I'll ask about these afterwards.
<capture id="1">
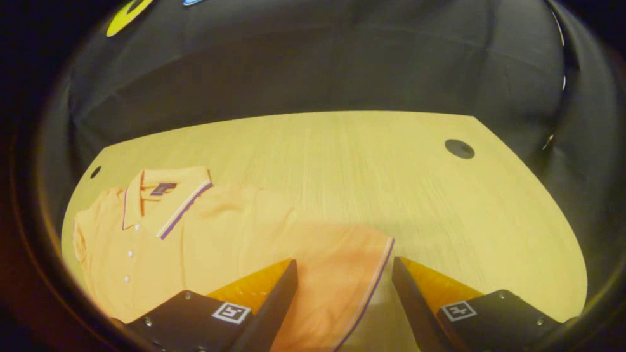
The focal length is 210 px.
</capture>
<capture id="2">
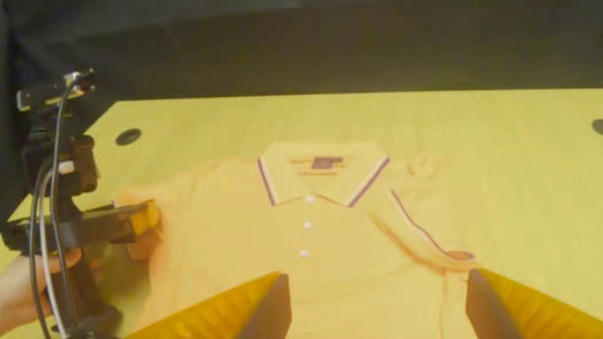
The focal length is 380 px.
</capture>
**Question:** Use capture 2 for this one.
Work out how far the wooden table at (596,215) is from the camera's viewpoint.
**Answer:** 13.4 inches.

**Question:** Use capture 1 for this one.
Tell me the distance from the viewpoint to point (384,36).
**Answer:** 10.4 inches.

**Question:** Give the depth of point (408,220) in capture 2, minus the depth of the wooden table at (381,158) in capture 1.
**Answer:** 4.9 inches.

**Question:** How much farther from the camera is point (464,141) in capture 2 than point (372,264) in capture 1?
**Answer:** 13.6 inches.

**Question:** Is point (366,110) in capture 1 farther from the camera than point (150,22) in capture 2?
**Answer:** No.

